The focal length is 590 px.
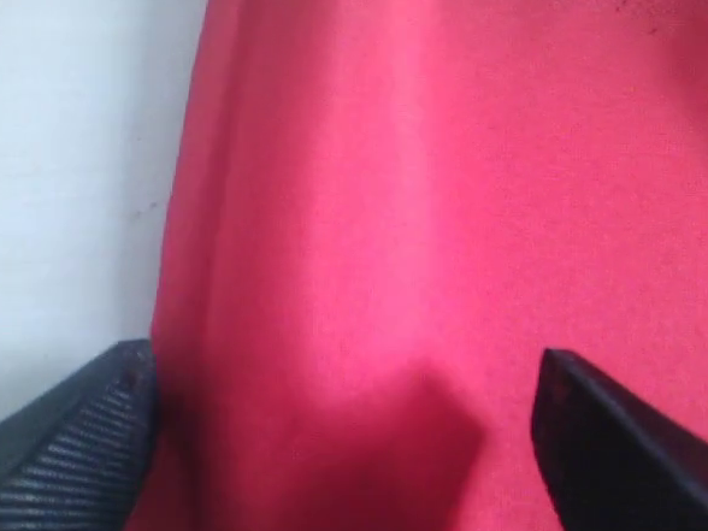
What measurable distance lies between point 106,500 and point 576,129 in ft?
0.44

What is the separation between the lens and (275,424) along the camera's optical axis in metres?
0.11

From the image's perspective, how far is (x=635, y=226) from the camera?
0.491 ft

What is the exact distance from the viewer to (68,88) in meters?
0.14

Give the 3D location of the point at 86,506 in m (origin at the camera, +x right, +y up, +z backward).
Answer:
(-0.038, -0.034, -0.087)

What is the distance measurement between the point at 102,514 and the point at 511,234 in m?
0.10

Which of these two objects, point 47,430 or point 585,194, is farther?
point 585,194

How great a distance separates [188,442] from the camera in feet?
0.37

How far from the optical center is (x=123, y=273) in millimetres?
129

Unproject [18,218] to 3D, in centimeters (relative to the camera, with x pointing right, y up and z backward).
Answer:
(-7.3, 1.0, -13.0)

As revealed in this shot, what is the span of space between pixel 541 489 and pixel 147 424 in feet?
0.27

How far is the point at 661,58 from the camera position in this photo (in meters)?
0.17

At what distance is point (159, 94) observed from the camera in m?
0.14

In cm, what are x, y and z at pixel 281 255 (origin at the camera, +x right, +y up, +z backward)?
(-1.4, 0.2, -11.3)

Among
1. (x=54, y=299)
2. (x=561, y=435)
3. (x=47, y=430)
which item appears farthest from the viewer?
(x=54, y=299)

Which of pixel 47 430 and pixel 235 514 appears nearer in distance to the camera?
pixel 47 430

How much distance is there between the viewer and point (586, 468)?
9.6 centimetres

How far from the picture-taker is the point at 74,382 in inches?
3.80

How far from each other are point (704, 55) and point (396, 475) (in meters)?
0.14

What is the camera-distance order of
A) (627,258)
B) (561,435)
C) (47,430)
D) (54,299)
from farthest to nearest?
(627,258), (54,299), (561,435), (47,430)

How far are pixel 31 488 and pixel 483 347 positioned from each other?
0.09 meters

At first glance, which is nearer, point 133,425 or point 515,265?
point 133,425
